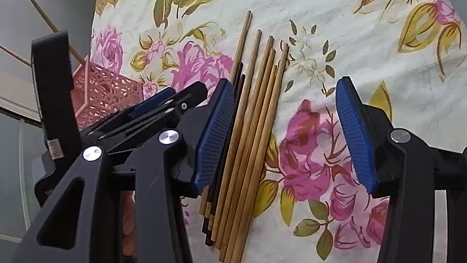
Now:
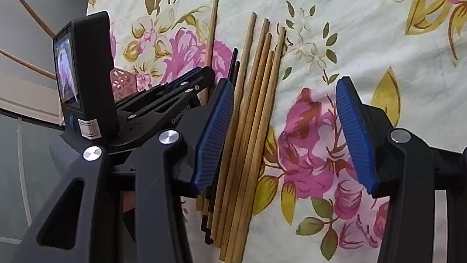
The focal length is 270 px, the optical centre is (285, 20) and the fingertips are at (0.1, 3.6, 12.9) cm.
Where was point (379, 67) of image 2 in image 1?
[373, 81]
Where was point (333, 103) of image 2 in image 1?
[331, 112]
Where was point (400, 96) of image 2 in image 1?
[392, 107]
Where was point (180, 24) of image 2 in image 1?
[187, 38]
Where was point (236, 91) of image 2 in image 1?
[240, 100]
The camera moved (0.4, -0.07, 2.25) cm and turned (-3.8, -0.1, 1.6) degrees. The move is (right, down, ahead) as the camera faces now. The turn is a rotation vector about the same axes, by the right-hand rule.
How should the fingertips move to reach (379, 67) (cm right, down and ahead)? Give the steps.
Same point in image 1: (373, 81)
Lens distortion: small
Corrected for the turn = (373, 81) rotated by (3.8, 0.1, -1.6) degrees = (374, 60)
Parallax in y = 60 - 67 = -7 px, too small to triangulate
Estimated depth: about 19.6 cm
Right of the camera: about 7.3 cm
Down from the camera: about 3.6 cm
Offset = (right, down, depth) - fingertips = (7.3, 3.6, 19.6) - (0.1, 3.6, 12.9) = (7.2, 0.0, 6.7) cm
Between the fingers? no
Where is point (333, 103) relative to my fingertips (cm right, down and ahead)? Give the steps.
Same point in image 1: (331, 112)
Lens distortion: too large to triangulate
Estimated depth: about 20.3 cm
Right of the camera: about 3.8 cm
Down from the camera: about 6.6 cm
Offset = (right, down, depth) - fingertips = (3.8, 6.6, 20.3) - (0.1, 3.6, 12.9) = (3.7, 3.0, 7.4) cm
Between the fingers? no
